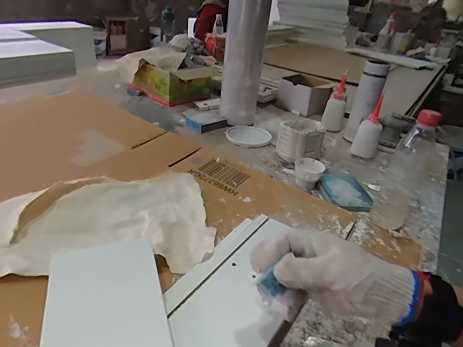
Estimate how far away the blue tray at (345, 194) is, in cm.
70.8
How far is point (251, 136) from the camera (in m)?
0.896
